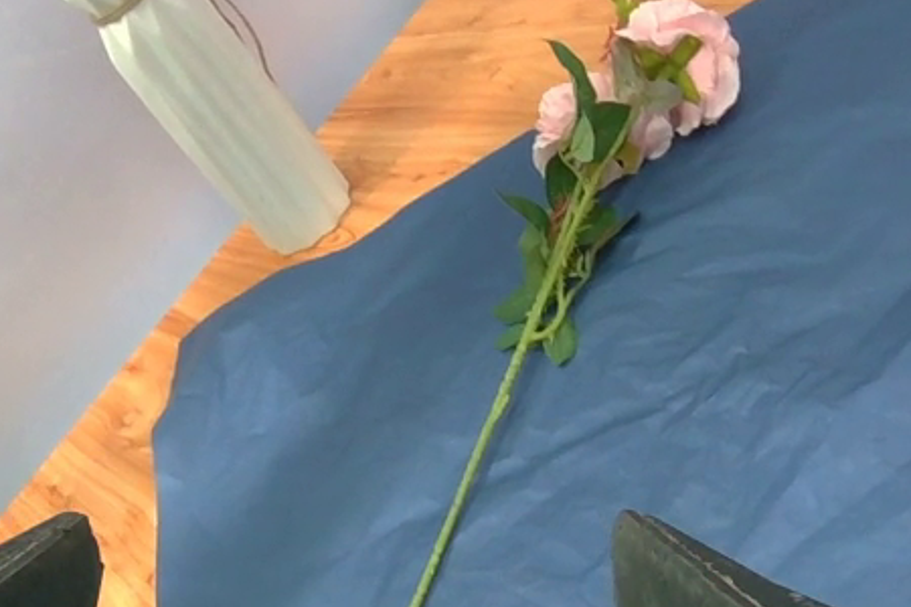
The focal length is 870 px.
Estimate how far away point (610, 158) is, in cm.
49.0
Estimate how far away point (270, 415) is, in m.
0.571
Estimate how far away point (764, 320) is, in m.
0.414
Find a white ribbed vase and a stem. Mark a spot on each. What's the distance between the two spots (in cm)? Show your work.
White ribbed vase: pixel (189, 65), depth: about 57.2 cm
Stem: pixel (582, 201), depth: about 50.1 cm
Difference across the image: about 26.4 cm
Depth difference = 57.2 - 50.1 = 7.1 cm
Distance = sqrt(difference across the image^2 + depth difference^2) = sqrt(26.4^2 + 7.1^2) = 27.3 cm
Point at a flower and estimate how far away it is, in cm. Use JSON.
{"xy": [671, 19], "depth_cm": 48.4}
